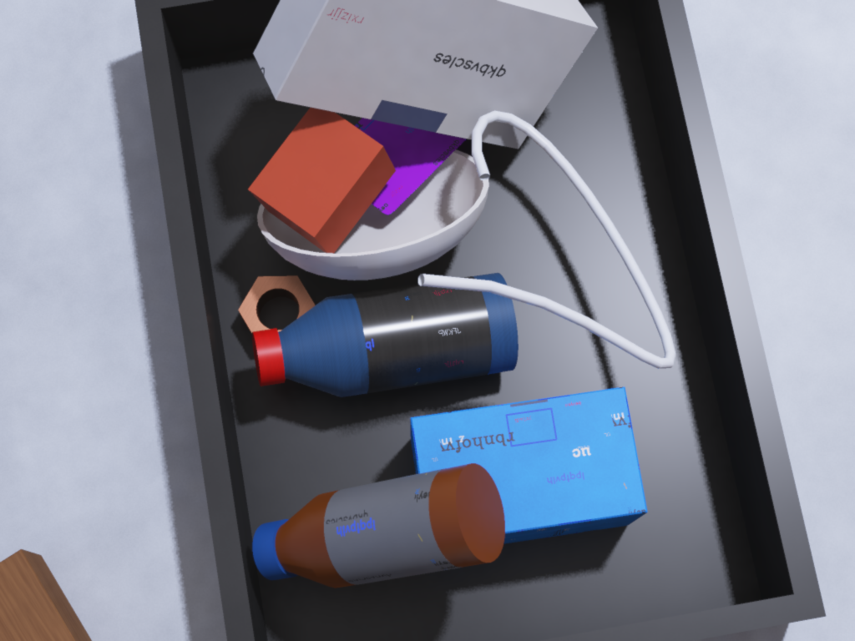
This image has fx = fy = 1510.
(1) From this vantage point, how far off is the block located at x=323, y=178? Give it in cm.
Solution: 79.3
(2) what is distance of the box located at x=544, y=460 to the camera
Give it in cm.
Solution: 77.7
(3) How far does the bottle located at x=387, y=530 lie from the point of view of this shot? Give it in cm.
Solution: 72.5
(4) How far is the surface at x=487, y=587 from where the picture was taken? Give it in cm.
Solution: 83.5
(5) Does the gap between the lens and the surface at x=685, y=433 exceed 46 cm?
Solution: yes
